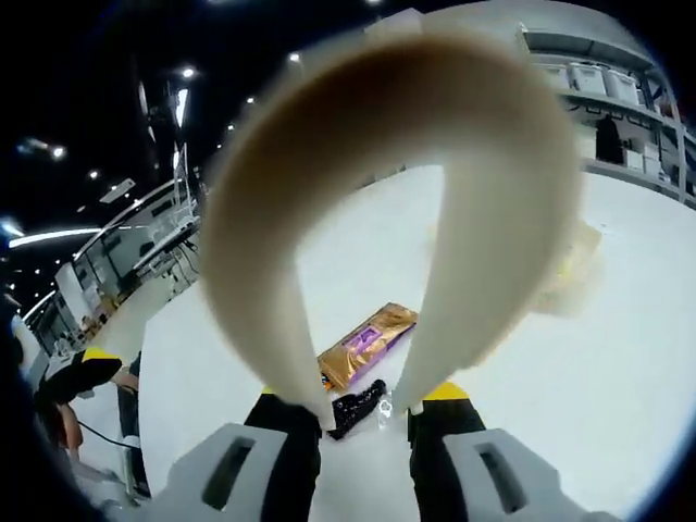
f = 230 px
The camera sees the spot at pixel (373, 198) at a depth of 24.9 in.
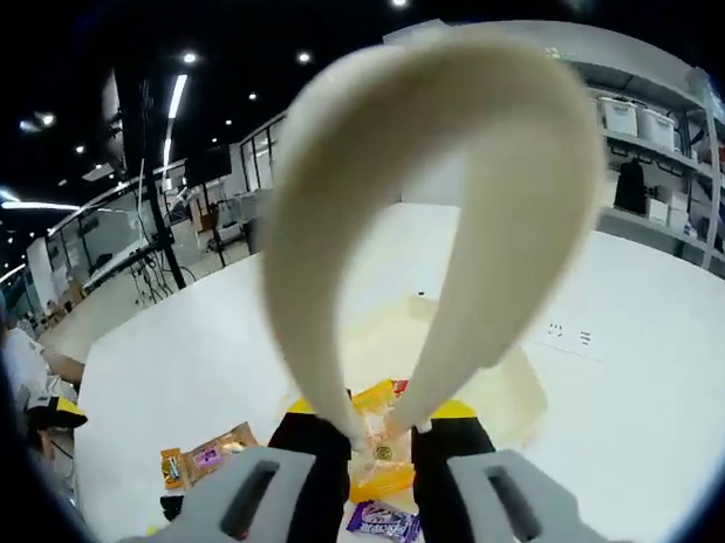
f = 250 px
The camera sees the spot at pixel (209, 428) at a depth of 6.6 in.
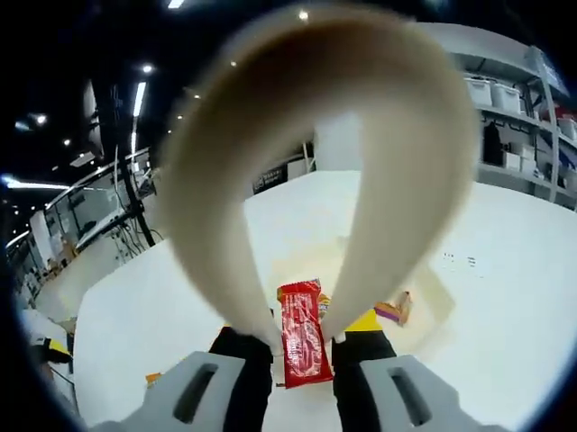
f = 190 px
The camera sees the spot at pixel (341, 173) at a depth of 35.6 in.
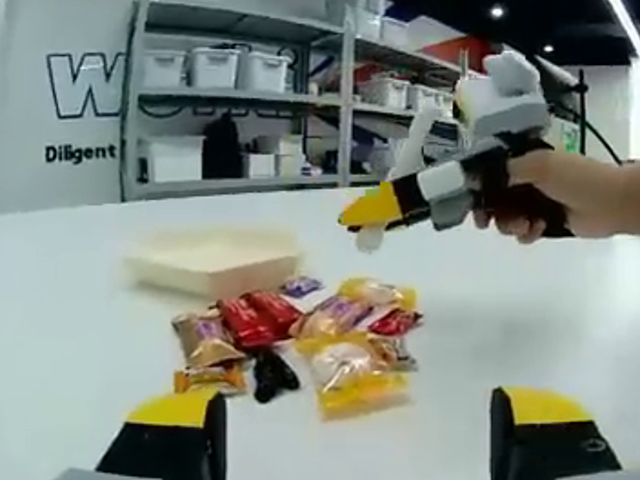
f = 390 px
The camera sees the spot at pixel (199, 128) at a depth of 107.2 in.
